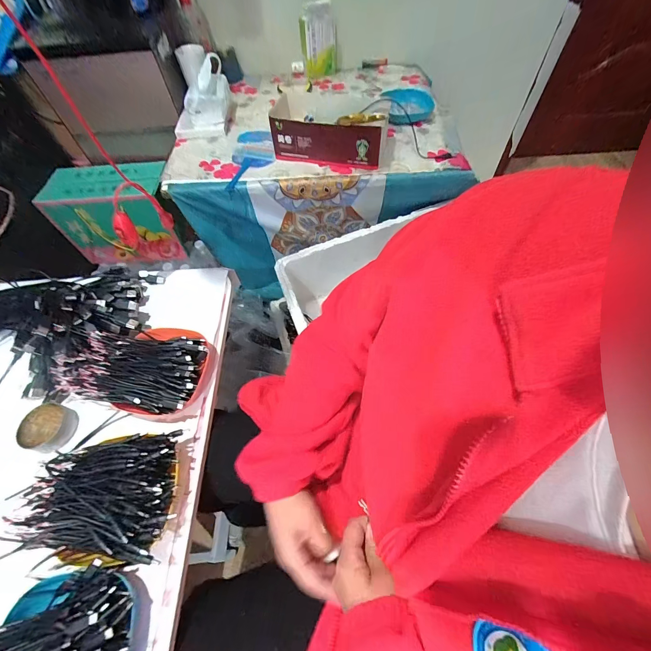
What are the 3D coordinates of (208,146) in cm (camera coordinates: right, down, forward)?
(-28.3, -43.2, 75.2)

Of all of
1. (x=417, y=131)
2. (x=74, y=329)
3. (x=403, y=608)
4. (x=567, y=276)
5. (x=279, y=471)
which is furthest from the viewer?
(x=417, y=131)

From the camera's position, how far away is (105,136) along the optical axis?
2.820 ft

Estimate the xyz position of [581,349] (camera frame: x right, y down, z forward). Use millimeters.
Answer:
(121, 11, 147)

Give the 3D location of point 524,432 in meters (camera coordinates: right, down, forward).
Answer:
(0.106, 0.057, 0.165)

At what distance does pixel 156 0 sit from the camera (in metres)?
0.77

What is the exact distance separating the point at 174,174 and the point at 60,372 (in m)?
0.51

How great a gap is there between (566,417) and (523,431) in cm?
2.1

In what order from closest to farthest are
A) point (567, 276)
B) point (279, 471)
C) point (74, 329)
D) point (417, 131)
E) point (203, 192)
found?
point (567, 276), point (279, 471), point (74, 329), point (203, 192), point (417, 131)

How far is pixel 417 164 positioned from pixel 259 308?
55.1cm

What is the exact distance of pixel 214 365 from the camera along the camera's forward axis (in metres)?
0.48

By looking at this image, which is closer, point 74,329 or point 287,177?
point 74,329

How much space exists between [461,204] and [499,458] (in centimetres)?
17.4

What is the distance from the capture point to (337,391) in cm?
40.1

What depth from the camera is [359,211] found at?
31.66 inches

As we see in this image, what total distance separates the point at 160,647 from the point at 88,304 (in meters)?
0.45

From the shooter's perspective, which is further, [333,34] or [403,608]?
[333,34]

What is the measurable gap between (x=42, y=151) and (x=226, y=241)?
556mm

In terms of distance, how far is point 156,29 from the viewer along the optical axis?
0.73 metres

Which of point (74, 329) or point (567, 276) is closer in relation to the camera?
point (567, 276)

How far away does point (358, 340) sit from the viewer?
1.127 ft

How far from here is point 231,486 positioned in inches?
18.53

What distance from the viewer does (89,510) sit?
346mm
